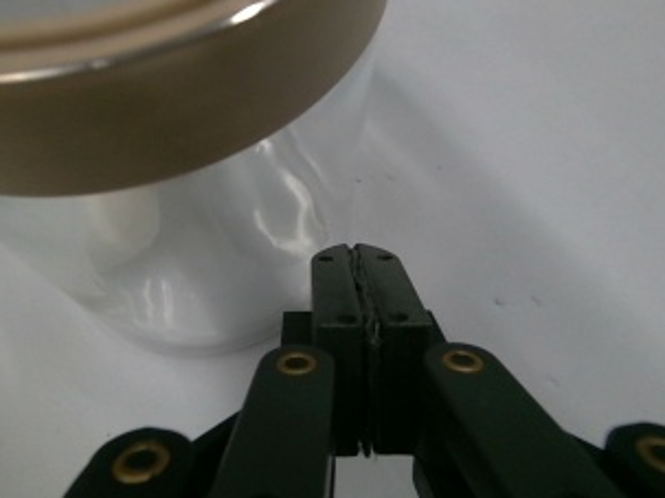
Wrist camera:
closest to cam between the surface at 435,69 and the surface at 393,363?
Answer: the surface at 393,363
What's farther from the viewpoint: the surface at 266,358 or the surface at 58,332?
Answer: the surface at 58,332
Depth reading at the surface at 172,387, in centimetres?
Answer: 12 centimeters
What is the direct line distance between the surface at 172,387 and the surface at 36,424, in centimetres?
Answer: 3 centimeters
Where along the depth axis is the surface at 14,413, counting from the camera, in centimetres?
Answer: 11 centimeters
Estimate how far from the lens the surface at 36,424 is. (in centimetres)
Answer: 11 centimeters
